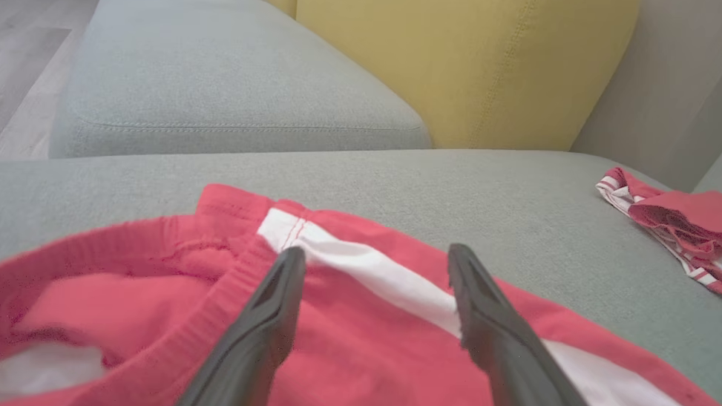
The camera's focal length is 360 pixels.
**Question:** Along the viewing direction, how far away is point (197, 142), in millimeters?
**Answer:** Approximately 471 mm.

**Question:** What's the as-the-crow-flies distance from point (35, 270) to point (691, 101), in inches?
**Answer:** Approximately 33.7 in.

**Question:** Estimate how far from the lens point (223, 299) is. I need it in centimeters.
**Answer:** Approximately 13.4 cm.

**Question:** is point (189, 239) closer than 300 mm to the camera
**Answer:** Yes.

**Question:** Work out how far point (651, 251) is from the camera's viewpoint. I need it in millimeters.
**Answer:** Approximately 331 mm.

